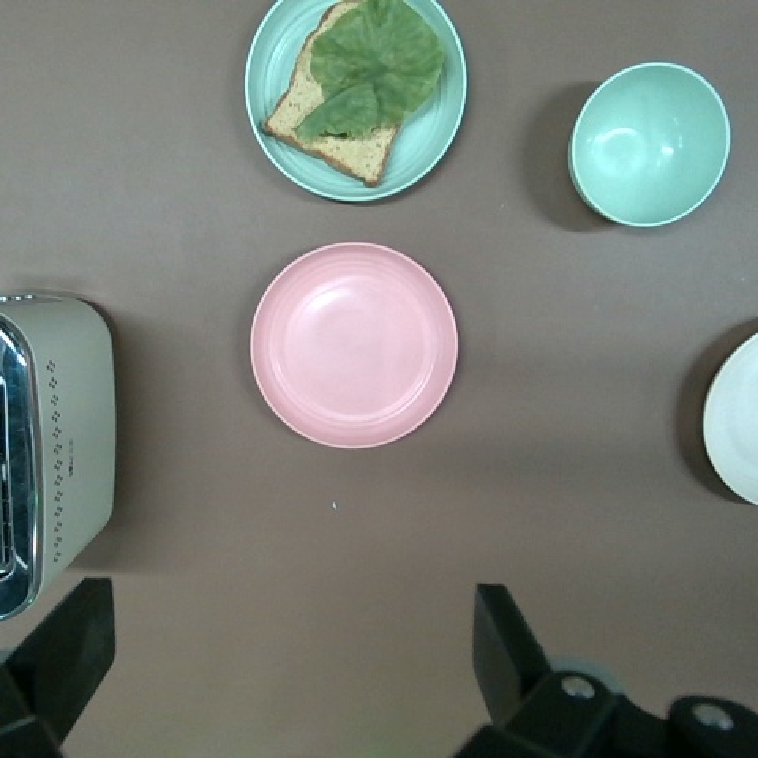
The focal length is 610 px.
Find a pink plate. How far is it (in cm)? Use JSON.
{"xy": [354, 335], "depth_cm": 60.7}
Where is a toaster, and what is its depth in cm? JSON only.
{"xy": [7, 375], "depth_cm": 44.2}
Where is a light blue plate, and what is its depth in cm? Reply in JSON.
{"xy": [425, 138], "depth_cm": 56.3}
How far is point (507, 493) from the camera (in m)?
0.63
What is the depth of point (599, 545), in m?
0.64
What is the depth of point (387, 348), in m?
0.61
